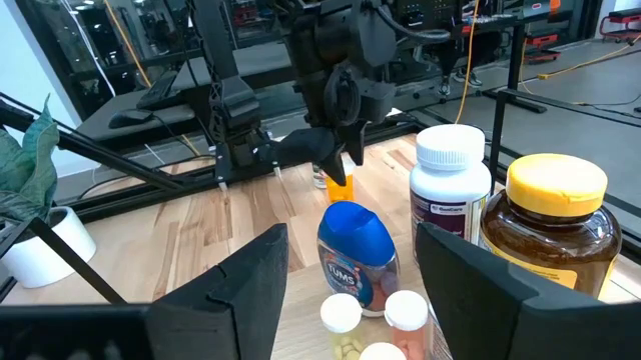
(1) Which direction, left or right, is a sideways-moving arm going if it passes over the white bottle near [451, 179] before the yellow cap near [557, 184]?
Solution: right
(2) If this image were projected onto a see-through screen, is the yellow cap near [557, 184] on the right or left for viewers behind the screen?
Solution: left
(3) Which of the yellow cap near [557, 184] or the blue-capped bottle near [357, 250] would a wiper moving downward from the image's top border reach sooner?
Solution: the yellow cap
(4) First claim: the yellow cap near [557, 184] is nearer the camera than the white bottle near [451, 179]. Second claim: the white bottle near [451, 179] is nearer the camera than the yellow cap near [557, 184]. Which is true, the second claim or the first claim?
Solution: the first claim
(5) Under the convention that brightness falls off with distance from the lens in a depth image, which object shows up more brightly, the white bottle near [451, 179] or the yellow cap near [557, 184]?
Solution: the yellow cap
